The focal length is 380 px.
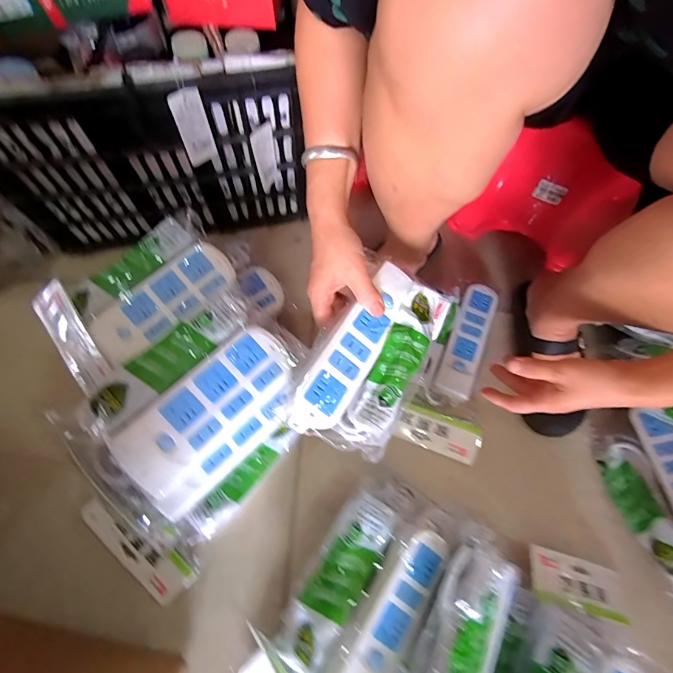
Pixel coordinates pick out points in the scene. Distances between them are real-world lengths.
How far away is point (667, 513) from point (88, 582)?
70.6 centimetres

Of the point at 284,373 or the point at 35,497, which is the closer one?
the point at 284,373

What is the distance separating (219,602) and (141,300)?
14.93 inches

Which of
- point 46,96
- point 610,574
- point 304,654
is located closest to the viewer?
point 304,654

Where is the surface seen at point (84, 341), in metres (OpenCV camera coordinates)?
(-0.294, 0.005, 0.440)

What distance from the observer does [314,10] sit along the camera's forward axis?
0.308 metres

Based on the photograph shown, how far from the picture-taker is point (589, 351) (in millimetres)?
590

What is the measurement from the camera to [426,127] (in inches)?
9.99

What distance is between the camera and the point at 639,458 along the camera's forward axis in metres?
0.500

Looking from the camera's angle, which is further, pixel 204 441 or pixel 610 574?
pixel 610 574

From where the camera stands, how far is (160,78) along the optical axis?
16.54 inches

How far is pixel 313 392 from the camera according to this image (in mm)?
363

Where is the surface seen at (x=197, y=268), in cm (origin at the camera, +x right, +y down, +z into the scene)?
(-17.4, -8.5, 47.2)

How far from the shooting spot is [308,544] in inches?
18.95

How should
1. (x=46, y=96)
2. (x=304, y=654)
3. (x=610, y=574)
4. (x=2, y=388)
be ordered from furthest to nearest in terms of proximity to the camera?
(x=2, y=388) → (x=610, y=574) → (x=46, y=96) → (x=304, y=654)

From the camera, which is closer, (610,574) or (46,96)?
(46,96)

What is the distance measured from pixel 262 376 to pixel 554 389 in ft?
1.015

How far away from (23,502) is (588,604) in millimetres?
699

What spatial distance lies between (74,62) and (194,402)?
472mm

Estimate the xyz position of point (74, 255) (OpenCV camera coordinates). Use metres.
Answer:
(-0.454, -0.140, 0.651)

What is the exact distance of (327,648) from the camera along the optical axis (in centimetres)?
35.8

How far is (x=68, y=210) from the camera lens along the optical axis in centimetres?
56.5

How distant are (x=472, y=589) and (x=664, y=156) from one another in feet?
1.391
